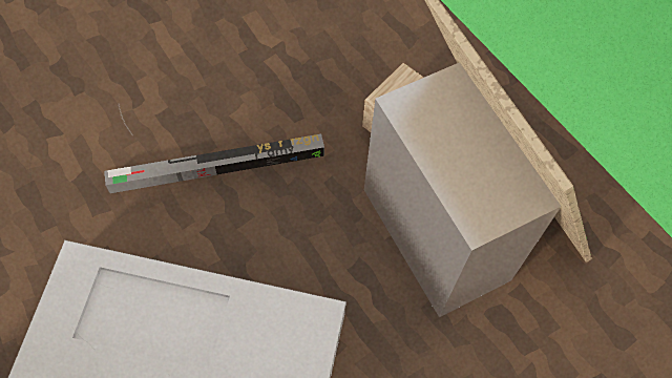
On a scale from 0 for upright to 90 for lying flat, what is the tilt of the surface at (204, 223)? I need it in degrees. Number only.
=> 90
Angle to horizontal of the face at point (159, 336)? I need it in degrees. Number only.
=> 0
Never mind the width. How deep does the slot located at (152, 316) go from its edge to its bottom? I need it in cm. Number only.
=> 0.4
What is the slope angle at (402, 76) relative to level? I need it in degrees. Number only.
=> 0
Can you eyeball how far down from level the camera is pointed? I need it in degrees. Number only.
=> 63
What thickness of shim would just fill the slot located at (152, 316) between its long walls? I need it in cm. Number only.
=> 4.5
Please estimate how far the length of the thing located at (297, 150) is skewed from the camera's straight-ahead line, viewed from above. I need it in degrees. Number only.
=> 75
